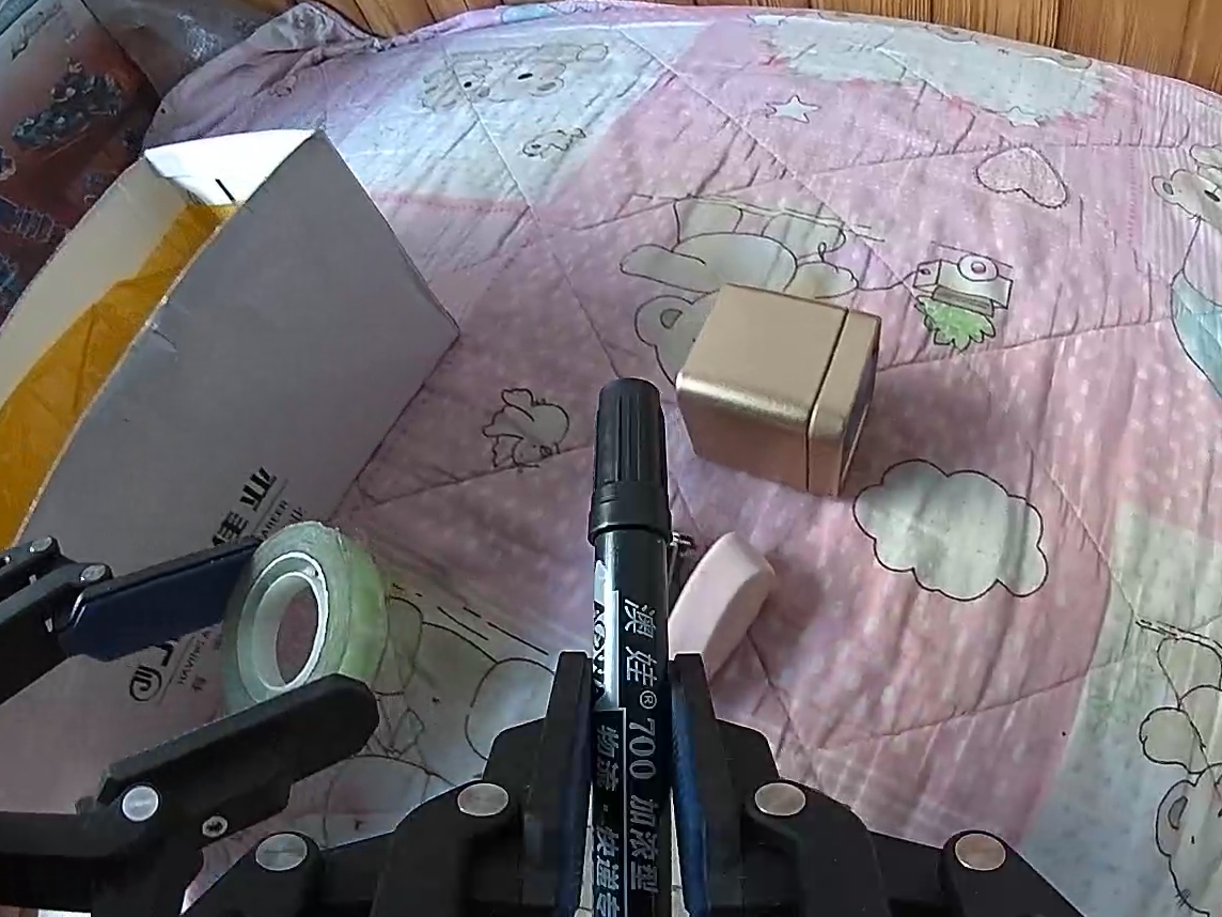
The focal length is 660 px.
**Question:** which is nearer, the black marker or the pink eraser
Answer in a sentence.
**Answer:** The nearer to the camera, of the black marker and the pink eraser, is the black marker.

**Question:** What is the direct line distance between the black marker near (x=628, y=634) and the gold tin near (x=778, y=404)? Answer in a sentence.
**Answer:** The estimated distance from the gold tin to the black marker is 9.3 cm.

**Question:** At what distance from the camera does the gold tin appear? Answer in a sentence.
**Answer:** The gold tin appears at a camera distance of 17.9 cm.

**Question:** Does a 8 cm opening suffice to grasp the gold tin across its width? Write 1 for yes and 0 for no.
**Answer:** 1

